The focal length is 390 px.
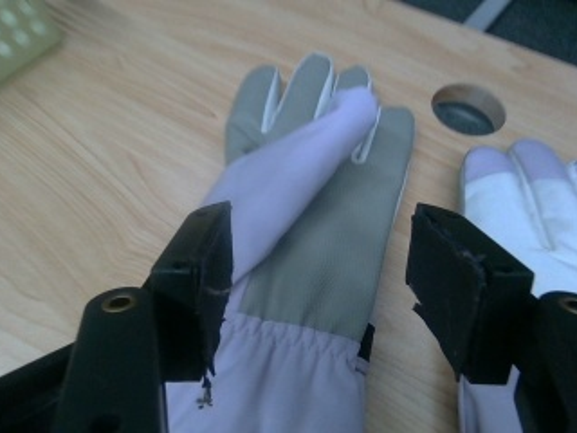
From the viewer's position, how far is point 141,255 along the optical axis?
0.217 metres

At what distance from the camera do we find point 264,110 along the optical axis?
236 mm

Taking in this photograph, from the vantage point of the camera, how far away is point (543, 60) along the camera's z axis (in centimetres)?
29.7

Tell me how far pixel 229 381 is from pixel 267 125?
141 millimetres

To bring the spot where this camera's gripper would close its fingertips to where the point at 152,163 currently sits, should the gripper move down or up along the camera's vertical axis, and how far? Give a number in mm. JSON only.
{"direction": "up", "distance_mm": 40}

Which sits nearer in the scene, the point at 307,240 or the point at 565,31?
the point at 307,240

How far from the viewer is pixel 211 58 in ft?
0.980

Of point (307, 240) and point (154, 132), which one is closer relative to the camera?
point (307, 240)

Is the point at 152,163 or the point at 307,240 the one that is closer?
the point at 307,240

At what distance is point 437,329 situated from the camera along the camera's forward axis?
87mm

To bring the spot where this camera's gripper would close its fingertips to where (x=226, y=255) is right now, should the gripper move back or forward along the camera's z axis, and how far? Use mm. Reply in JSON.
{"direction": "back", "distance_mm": 19}

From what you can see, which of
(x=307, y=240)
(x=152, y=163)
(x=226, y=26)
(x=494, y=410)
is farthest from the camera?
(x=226, y=26)

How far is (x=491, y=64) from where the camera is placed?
295 millimetres

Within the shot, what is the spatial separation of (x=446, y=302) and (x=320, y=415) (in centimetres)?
9.0

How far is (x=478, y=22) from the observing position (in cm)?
127.0

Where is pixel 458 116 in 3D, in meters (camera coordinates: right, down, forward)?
(0.121, -0.071, 0.278)

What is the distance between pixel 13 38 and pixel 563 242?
360mm

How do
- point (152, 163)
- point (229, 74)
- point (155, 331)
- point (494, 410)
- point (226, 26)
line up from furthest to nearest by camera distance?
point (226, 26)
point (229, 74)
point (152, 163)
point (494, 410)
point (155, 331)

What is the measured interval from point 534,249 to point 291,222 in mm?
110

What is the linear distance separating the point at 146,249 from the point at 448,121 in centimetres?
21.3

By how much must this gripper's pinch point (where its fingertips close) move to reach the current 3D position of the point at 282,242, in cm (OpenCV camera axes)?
(-1.0, 0.6, 7.6)

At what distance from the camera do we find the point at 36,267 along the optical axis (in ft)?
0.698

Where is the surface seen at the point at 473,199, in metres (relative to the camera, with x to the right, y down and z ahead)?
(0.095, -0.009, 0.202)

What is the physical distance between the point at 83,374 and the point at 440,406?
0.173m

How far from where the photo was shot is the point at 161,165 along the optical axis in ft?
0.814

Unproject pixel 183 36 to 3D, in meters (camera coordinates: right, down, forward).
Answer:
(-0.085, -0.144, 0.312)

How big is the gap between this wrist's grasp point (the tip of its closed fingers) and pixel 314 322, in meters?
0.068
